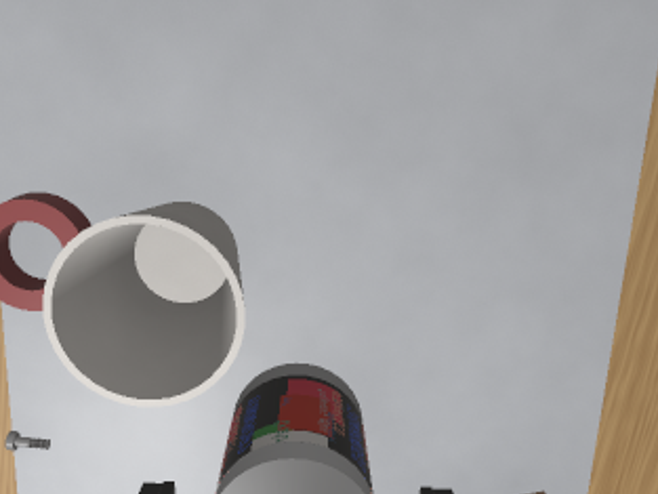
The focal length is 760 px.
the spot at [478, 482] distance from lens - 38.6 cm
d(the bolt near [24, 442], the cup near [148, 305]) - 10.3 cm
the spot at [247, 461] vs the cup near [148, 305] nearer - the spot at [247, 461]
measured depth of the spot at [450, 125] - 34.4 cm
sensor-to-bolt near [24, 442] distance - 36.8 cm
the spot at [1, 22] depth value - 32.9 cm
measured depth of the spot at [440, 320] - 36.5 cm
distance the spot at [450, 125] to the spot at [36, 236] - 19.8 cm
